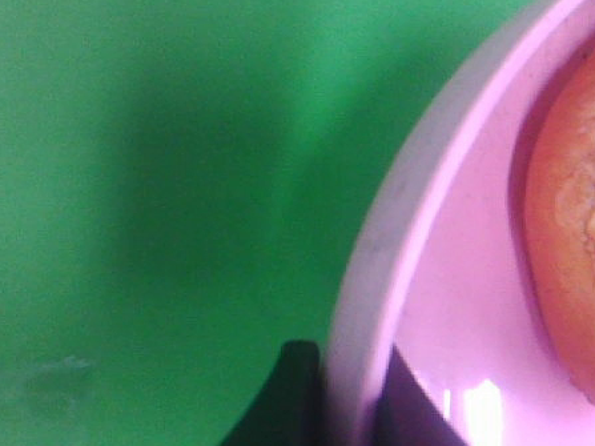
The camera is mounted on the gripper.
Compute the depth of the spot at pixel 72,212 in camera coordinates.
166 millimetres
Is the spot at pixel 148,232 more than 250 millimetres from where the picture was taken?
No
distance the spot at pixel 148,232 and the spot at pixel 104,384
40 millimetres
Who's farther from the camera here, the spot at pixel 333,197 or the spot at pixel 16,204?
The spot at pixel 333,197
